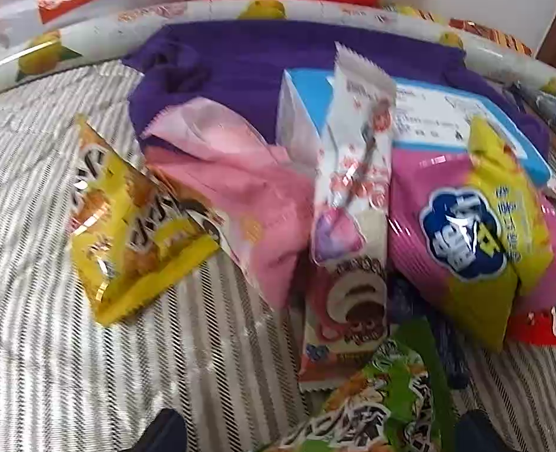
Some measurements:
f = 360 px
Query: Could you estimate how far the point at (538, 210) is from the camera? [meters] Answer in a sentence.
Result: From the viewpoint of this photo, the point at (538, 210) is 0.105 meters away.
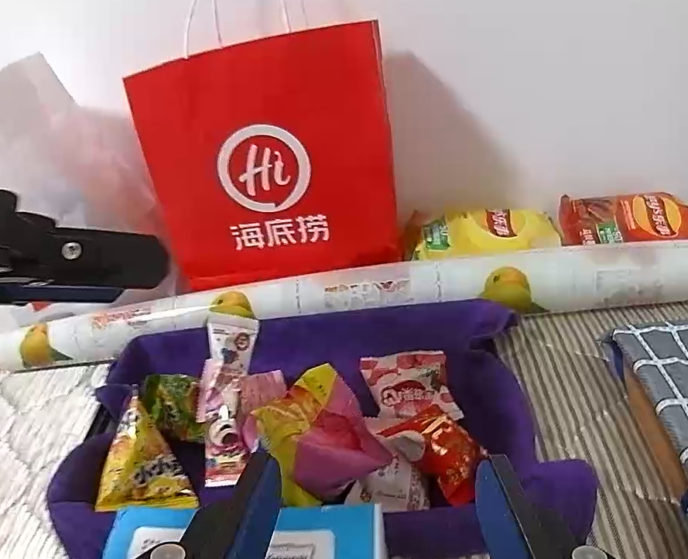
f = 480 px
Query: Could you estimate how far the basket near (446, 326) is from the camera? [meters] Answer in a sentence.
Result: From the viewpoint of this photo, the basket near (446, 326) is 0.389 meters away.
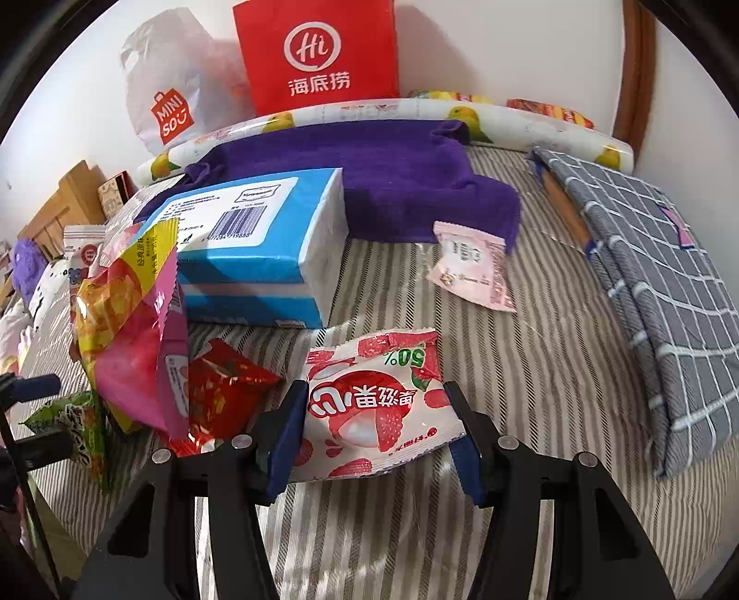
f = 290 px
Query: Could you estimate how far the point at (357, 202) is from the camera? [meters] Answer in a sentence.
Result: From the viewpoint of this photo, the point at (357, 202) is 0.193 meters away.
